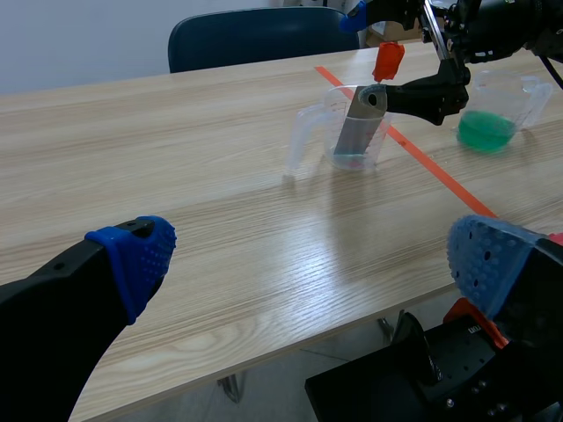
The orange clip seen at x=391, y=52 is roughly 2.1 centimetres across.
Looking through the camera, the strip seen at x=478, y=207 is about 42.1 centimetres away.
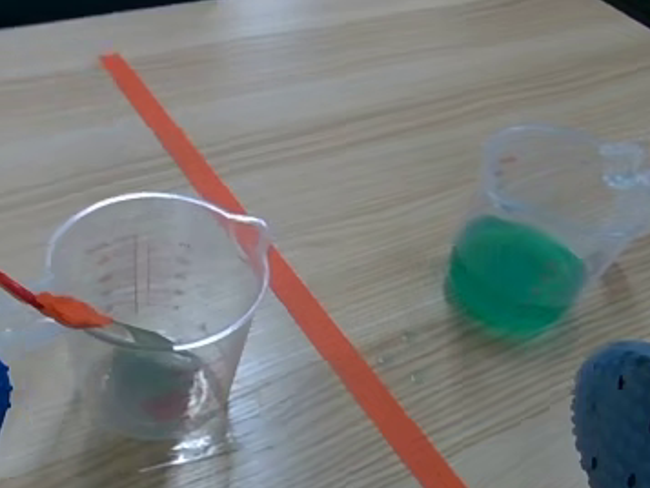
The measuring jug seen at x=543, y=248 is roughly 7.7 centimetres across.
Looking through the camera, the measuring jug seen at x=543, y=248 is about 37.1 centimetres away.
